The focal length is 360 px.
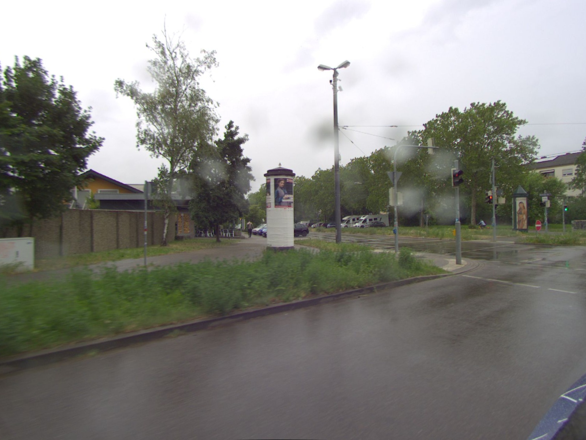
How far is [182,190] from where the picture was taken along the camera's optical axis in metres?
26.6

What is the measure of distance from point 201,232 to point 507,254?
27859 mm

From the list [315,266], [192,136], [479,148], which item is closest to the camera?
[315,266]

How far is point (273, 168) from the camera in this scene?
1862 centimetres

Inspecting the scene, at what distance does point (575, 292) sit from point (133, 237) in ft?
74.6

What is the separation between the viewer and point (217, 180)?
26.3m

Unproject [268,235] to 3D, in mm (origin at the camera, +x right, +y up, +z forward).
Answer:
(-1272, -792, 18798)

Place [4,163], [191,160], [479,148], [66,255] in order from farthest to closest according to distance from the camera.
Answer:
1. [479,148]
2. [191,160]
3. [66,255]
4. [4,163]

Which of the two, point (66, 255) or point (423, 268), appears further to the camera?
point (66, 255)

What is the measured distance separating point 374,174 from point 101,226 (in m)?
59.8

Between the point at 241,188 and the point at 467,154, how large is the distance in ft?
105

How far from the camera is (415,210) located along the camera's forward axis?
77.5 metres

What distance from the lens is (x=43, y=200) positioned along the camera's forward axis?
1367 centimetres

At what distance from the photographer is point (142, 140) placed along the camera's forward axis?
20.9 m

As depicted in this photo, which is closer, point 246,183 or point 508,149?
point 246,183

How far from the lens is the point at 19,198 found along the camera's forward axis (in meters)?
14.8

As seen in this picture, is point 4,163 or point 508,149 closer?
point 4,163

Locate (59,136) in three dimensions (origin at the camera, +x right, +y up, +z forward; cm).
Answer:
(-917, 316, 1396)

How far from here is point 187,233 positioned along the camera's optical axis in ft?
116

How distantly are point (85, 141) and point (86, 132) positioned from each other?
41.0 inches

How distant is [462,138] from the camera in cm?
4905

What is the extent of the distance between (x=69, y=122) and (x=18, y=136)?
180 cm

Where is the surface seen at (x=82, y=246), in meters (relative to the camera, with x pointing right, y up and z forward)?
(-11.38, -1.41, 19.30)
